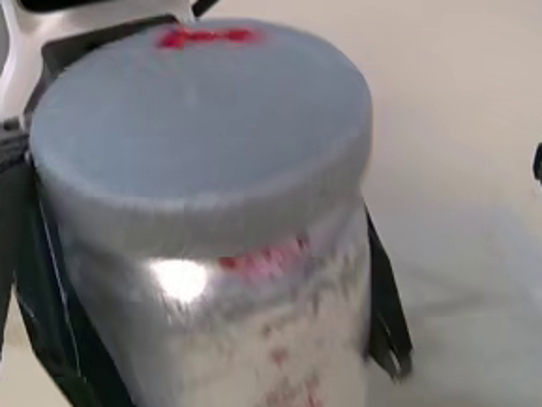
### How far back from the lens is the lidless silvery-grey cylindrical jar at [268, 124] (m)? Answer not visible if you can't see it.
not visible

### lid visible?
Yes.

